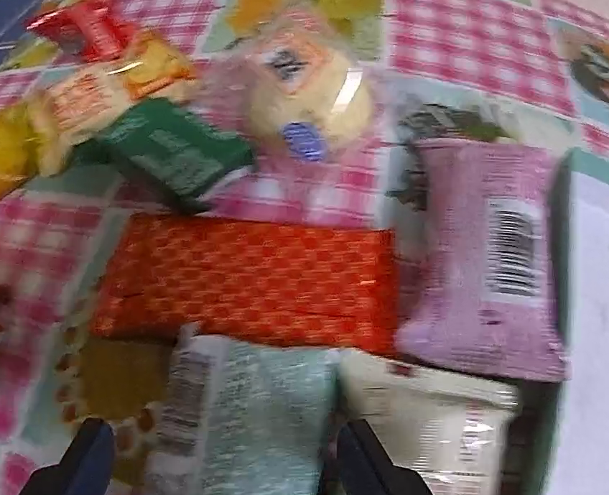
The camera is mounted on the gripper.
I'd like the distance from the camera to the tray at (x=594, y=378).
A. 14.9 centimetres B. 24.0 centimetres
A. 14.9 centimetres
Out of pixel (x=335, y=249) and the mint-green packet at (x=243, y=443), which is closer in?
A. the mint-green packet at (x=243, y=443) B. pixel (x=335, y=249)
A. the mint-green packet at (x=243, y=443)
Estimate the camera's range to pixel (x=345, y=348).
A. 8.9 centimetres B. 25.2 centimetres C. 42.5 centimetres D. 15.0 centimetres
D. 15.0 centimetres
